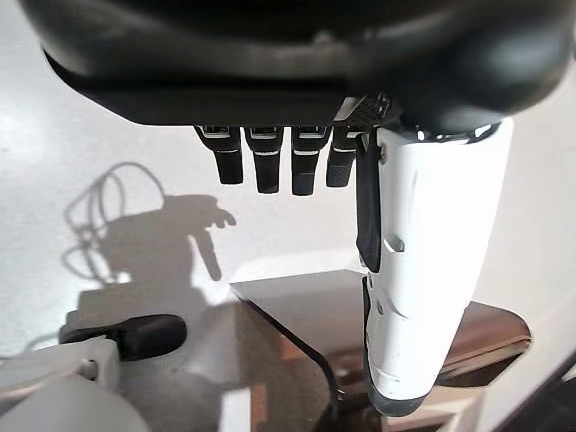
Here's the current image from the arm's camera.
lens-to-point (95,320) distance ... 501 millimeters
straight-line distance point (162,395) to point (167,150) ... 413 millimeters
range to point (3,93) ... 512 millimeters
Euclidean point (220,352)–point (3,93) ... 551 millimeters
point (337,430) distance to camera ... 268 millimeters
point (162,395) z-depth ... 516 millimeters
